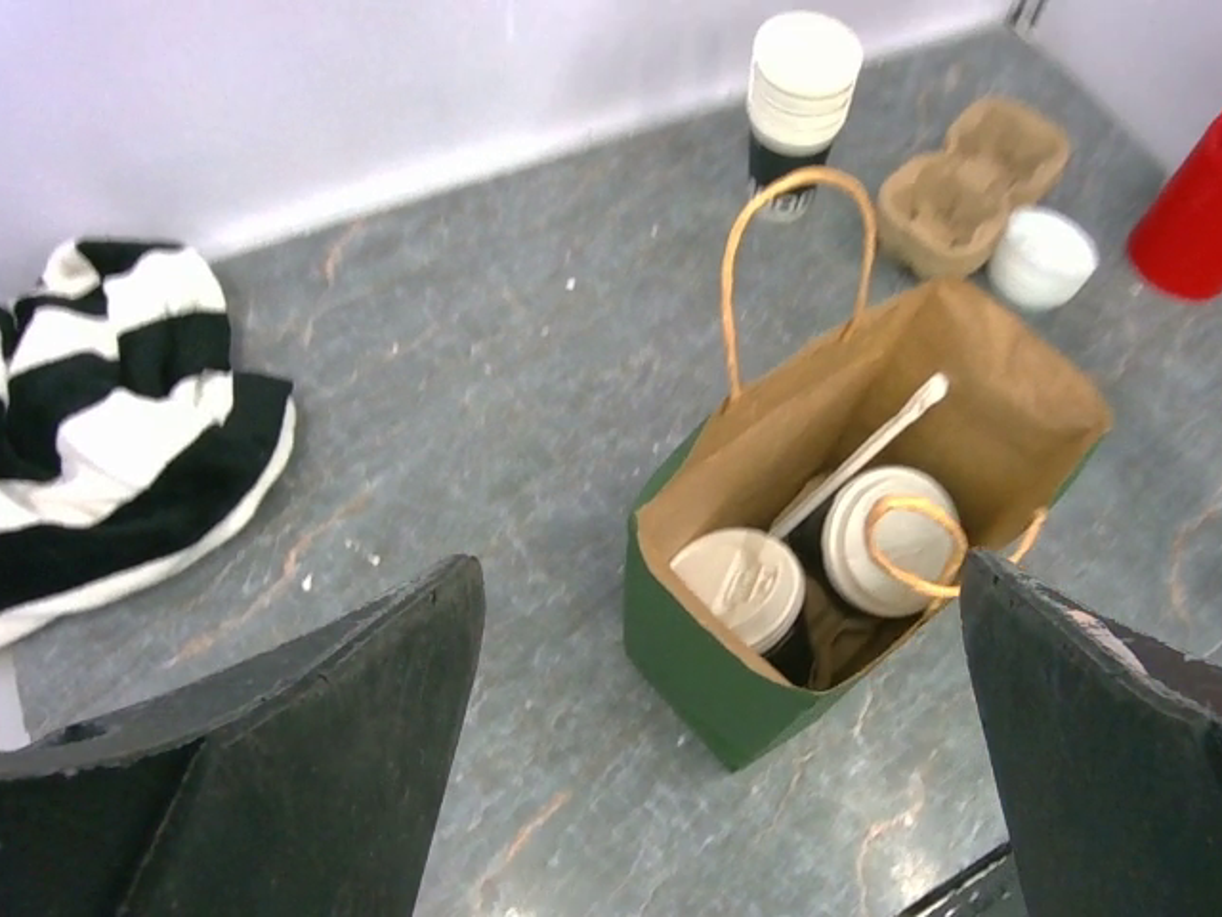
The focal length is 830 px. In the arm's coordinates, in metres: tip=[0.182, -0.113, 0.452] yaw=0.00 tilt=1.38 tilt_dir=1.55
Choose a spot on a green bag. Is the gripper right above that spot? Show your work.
Green bag: at (1005, 438)
Where the gripper would land: (666, 811)
Gap right in the picture ≈ 0.180 m
Gap up in the picture ≈ 0.173 m
Picture right, in the arm's axes = (cos(yaw), sin(yaw)) = (cos(0.00), sin(0.00)) = (1.000, 0.000)
Picture up, in the arm's axes = (-sin(yaw), cos(yaw)) = (0.000, 1.000)
Move = gap right × picture right + gap up × picture up = 0.180 × (1.000, 0.000) + 0.173 × (0.000, 1.000) = (0.180, 0.173) m
New position = tip + move = (0.182, -0.113) + (0.180, 0.173) = (0.362, 0.060) m
Length of the move = √(0.180² + 0.173²) = 0.250 m
Lined up (within 0.02 m)? 0.250 ≥ 0.02, so no
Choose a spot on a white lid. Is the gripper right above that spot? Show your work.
White lid: at (741, 572)
Where the gripper would land: (666, 811)
Gap right in the picture ≈ 0.038 m
Gap up in the picture ≈ 0.116 m
Picture right, in the arm's axes = (cos(yaw), sin(yaw)) = (cos(0.00), sin(0.00)) = (1.000, 0.000)
Picture up, in the arm's axes = (-sin(yaw), cos(yaw)) = (0.000, 1.000)
Move = gap right × picture right + gap up × picture up = 0.038 × (1.000, 0.000) + 0.116 × (0.000, 1.000) = (0.038, 0.116) m
New position = tip + move = (0.182, -0.113) + (0.038, 0.116) = (0.220, 0.003) m
Length of the move = √(0.038² + 0.116²) = 0.122 m
Lined up (within 0.02 m)? 0.122 ≥ 0.02, so no
